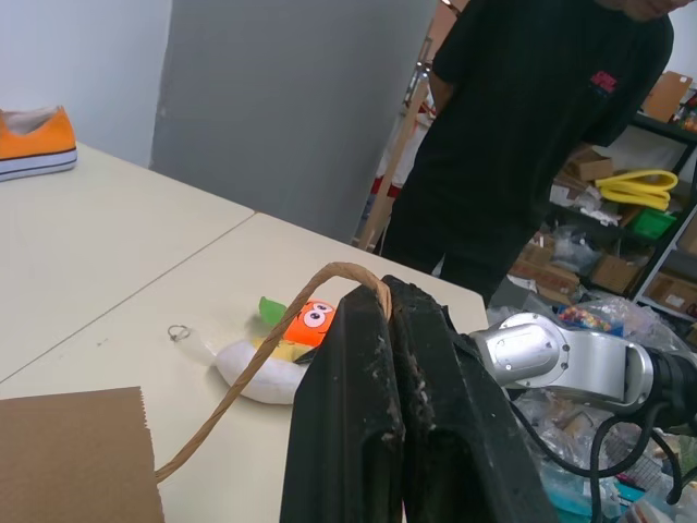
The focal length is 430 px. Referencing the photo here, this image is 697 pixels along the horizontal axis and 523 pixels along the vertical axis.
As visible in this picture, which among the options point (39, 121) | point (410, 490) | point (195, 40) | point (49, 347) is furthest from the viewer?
point (195, 40)

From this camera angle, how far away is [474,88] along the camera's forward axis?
87.8 centimetres

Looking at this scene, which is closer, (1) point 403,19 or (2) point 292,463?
(2) point 292,463

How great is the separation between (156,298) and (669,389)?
437 millimetres

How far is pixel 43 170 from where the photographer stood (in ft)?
1.80

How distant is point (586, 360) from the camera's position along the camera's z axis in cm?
31.7

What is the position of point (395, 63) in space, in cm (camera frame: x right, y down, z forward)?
(10.7, -45.1, 96.0)

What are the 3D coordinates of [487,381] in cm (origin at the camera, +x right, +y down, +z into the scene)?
(2.2, 1.8, 6.7)

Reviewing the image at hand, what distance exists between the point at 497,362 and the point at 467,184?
26.14 inches

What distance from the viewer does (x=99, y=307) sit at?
373mm

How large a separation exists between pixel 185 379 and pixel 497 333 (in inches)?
9.54

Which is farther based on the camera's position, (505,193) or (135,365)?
(505,193)

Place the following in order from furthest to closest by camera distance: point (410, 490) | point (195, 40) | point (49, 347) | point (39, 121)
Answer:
point (195, 40)
point (39, 121)
point (49, 347)
point (410, 490)

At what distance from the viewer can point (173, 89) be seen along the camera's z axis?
90.0 centimetres

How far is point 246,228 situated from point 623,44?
32.49 inches

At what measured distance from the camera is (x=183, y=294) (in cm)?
42.7

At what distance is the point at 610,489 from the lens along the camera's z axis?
1.14m

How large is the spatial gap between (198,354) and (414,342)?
0.33m

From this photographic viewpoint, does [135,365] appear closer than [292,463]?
No

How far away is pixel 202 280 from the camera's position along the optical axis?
461 mm

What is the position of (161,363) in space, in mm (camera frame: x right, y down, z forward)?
(-147, 78, 338)

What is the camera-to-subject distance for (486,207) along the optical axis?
0.92 meters

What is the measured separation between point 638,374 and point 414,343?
0.33m
